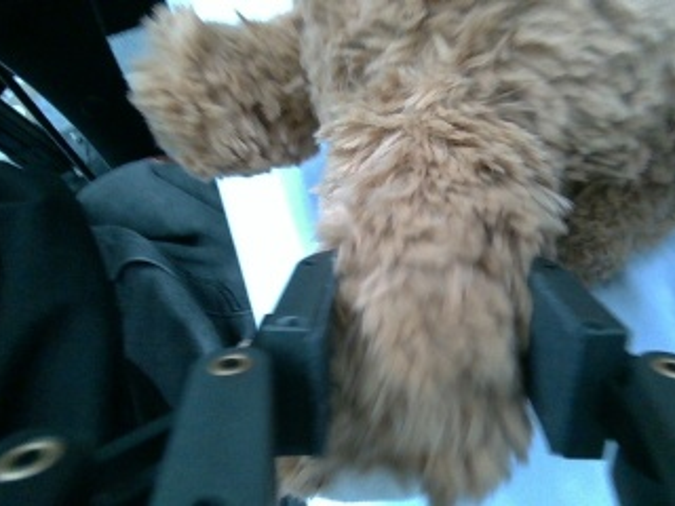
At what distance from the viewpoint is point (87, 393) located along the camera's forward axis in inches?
9.07

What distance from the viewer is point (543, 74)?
0.291ft

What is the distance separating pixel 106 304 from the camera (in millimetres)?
266

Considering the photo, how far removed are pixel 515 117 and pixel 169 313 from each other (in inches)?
10.05

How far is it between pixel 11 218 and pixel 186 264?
0.12m

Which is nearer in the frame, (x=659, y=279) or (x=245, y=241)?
(x=659, y=279)

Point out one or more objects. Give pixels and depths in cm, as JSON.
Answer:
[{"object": "leg", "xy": [429, 262], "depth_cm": 8.1}]

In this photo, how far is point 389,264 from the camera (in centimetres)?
8.3

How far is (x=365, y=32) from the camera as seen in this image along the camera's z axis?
103 millimetres

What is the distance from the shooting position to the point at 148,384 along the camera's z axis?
27.7cm

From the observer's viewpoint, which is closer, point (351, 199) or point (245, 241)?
point (351, 199)

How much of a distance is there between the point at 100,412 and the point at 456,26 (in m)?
0.23

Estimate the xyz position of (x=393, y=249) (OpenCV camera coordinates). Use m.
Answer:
(0.010, -0.001, 0.084)

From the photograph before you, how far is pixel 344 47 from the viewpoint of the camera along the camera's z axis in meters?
0.11

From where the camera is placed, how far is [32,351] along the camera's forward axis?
0.23m

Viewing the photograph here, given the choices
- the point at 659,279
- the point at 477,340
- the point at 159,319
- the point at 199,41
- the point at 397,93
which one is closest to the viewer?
the point at 477,340

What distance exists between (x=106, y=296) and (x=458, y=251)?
0.24 metres

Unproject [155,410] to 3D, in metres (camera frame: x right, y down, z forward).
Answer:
(-0.104, 0.090, 0.272)
